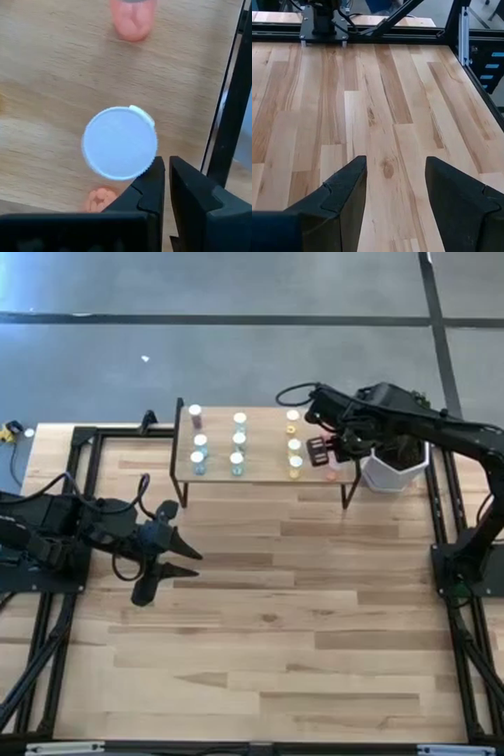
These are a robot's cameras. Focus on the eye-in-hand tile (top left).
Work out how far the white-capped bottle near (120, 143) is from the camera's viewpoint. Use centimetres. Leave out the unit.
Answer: 8.0
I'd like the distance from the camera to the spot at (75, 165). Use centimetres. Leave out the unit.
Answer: 14.5
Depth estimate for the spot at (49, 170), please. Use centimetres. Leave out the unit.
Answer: 14.5
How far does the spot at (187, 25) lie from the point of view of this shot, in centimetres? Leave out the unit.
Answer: 13.8
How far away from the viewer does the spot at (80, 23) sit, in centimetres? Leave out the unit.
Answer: 14.2
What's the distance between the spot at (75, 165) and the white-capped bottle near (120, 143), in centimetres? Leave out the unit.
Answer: 7.3
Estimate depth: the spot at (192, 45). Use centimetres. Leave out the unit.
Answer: 13.8
